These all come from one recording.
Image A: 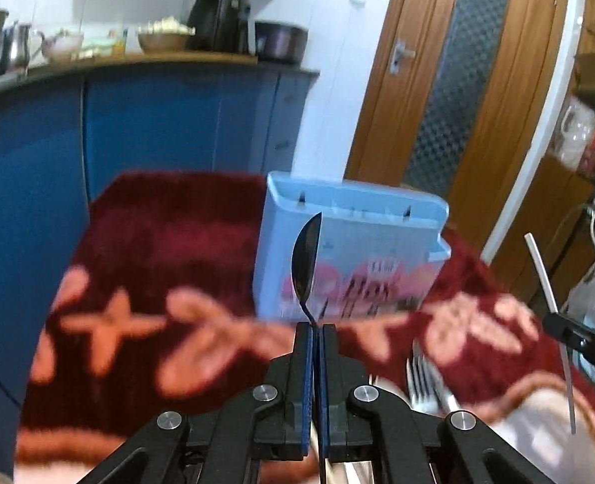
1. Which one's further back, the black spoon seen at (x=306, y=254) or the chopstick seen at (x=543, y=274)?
The chopstick.
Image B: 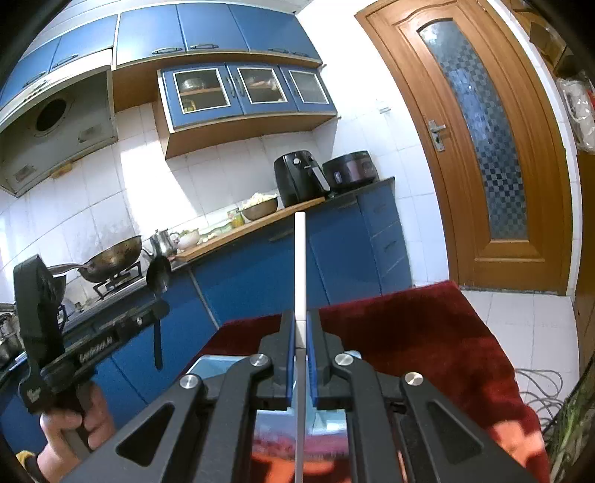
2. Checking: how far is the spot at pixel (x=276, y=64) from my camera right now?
1020 mm.
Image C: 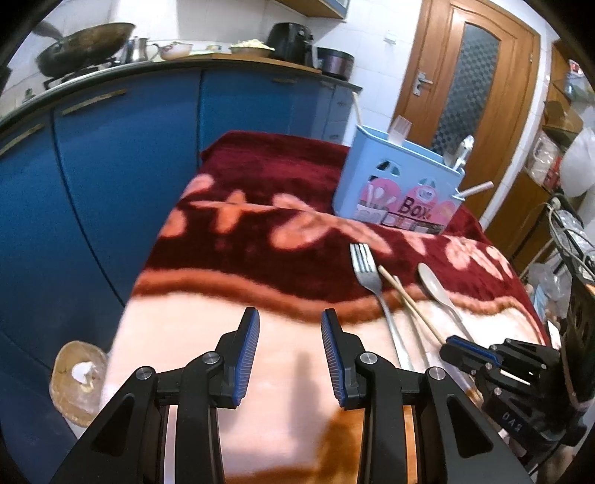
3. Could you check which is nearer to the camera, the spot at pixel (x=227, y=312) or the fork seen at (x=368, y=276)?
The spot at pixel (x=227, y=312).
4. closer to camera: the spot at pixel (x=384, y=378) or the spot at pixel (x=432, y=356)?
The spot at pixel (x=384, y=378).
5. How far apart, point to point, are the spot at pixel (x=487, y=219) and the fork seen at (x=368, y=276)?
1593 mm.
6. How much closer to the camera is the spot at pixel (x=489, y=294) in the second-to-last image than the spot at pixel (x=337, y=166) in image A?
620 mm.
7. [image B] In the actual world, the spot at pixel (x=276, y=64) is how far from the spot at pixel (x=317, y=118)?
473 mm.
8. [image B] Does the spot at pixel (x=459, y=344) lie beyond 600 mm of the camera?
No.
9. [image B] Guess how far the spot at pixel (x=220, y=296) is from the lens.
705 mm.
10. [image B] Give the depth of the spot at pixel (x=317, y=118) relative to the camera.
1300 mm.
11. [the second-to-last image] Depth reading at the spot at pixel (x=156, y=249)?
923 mm.
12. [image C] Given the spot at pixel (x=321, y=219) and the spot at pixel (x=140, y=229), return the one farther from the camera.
The spot at pixel (x=140, y=229).
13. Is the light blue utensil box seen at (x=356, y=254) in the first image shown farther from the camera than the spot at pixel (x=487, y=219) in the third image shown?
No.
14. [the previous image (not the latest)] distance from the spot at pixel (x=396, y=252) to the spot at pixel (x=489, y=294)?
681 mm.
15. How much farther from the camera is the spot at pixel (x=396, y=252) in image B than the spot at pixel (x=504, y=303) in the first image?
991 mm.
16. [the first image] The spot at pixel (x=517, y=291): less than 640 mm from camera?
No.
